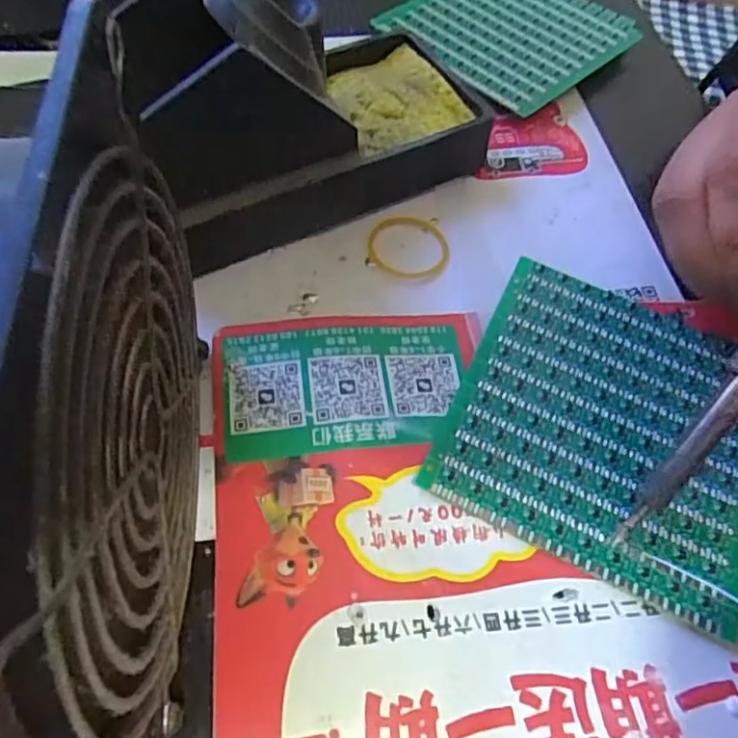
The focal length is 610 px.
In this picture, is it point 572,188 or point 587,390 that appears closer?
point 587,390

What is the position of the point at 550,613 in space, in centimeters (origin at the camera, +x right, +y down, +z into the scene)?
(5.0, 6.8, 17.2)

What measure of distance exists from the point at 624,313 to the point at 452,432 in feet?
0.265

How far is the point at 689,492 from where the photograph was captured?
19.1 centimetres

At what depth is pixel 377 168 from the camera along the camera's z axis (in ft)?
0.749

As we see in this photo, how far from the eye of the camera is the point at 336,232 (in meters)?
0.240

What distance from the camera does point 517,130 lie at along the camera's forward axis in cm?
27.9

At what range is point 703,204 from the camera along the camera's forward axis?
18.7 cm

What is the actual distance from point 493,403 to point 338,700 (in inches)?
3.90

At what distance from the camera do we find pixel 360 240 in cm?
23.9

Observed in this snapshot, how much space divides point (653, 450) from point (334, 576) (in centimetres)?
10.8

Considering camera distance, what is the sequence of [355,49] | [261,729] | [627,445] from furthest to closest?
[355,49]
[627,445]
[261,729]

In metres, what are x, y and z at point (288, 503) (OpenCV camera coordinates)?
(-0.025, 0.040, 0.180)

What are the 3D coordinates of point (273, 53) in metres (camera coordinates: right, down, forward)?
(-0.030, -0.097, 0.185)

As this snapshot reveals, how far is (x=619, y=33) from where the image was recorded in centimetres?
31.0

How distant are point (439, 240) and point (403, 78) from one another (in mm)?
80

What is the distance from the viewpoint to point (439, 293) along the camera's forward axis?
0.227 meters

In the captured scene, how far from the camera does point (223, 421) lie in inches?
7.57

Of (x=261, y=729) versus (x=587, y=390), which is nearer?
(x=261, y=729)

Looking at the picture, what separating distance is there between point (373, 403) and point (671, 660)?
108 mm

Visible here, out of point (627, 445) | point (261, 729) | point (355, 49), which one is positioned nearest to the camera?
point (261, 729)

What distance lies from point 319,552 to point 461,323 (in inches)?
3.75

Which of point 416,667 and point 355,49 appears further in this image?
point 355,49
